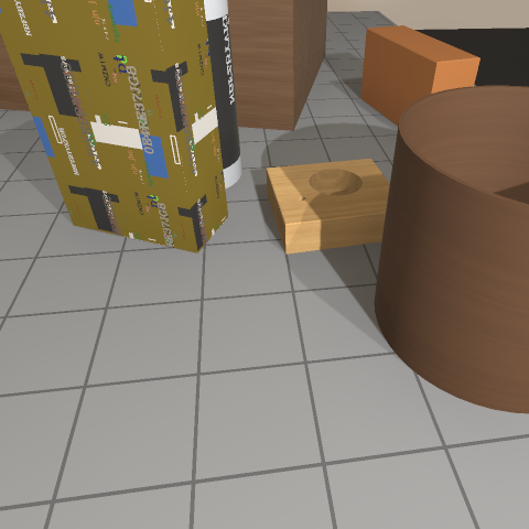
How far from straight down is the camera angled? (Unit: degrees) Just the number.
51
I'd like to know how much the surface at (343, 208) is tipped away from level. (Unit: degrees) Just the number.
0
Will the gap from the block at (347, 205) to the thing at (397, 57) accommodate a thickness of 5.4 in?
no
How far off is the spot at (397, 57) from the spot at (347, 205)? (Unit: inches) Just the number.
7.5
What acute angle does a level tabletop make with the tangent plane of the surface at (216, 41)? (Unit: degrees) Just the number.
90
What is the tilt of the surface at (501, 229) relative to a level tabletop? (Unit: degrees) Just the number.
90
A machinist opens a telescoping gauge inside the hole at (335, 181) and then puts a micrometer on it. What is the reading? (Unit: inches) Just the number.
1.3
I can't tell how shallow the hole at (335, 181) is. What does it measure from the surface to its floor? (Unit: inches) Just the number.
0.6
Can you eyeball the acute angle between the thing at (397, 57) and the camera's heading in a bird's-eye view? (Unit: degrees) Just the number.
15
